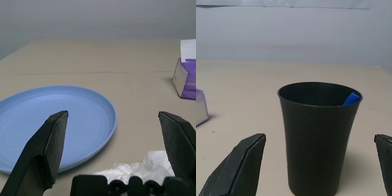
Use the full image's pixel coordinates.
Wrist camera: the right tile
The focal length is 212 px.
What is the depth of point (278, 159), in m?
0.301
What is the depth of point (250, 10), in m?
1.309
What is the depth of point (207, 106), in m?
0.482
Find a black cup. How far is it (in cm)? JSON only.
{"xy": [318, 138], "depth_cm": 19.5}
